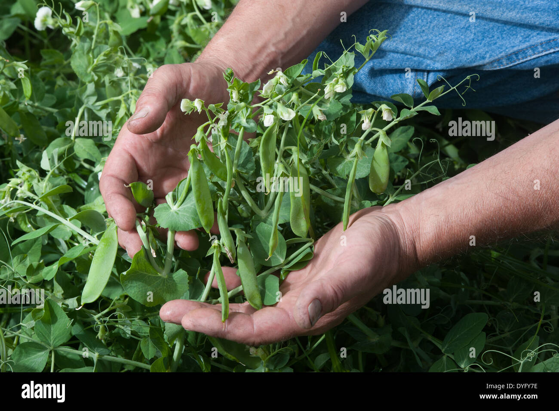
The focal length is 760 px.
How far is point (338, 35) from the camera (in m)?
0.768
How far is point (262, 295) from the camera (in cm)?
57.5
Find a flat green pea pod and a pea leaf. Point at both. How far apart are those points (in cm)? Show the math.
Flat green pea pod: at (201, 190), depth ≈ 54.1 cm
Pea leaf: at (152, 282), depth ≈ 56.4 cm
Offset in the image plane ≈ 7.8 cm
Depth offset = 56.4 - 54.1 = 2.3 cm
Straight-line distance = sqrt(offset in the image plane^2 + depth offset^2) = sqrt(7.8^2 + 2.3^2) = 8.1 cm
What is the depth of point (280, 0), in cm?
73.0
